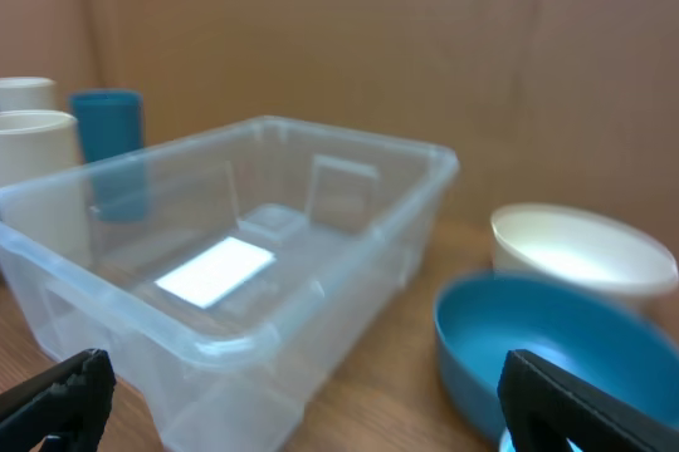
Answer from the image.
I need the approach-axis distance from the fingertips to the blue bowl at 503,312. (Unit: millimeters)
233 mm

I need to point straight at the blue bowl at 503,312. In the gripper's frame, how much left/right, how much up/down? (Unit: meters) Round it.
right by 0.18 m / down by 0.16 m

